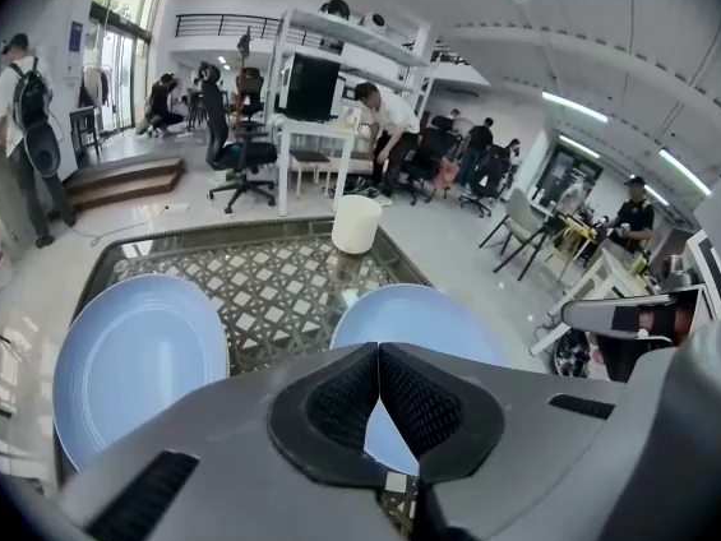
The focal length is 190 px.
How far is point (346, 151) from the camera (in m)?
1.463
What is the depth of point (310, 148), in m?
1.895
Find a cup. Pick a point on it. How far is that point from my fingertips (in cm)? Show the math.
Where the fingertips would meet: pixel (388, 338), depth ≈ 11.0 cm
Cup: pixel (357, 222), depth ≈ 33.8 cm
Forward = object depth − fingertip depth = 33.8 − 11.0 = 22.8 cm
Right of the fingertips ≈ -3.8 cm
Down from the fingertips ≈ -10.0 cm
Straight-line distance = √(forward² + right² + down²) = √(22.8² + (-3.8)² + (-10.0)²) = 25.2 cm
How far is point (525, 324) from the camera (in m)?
1.271
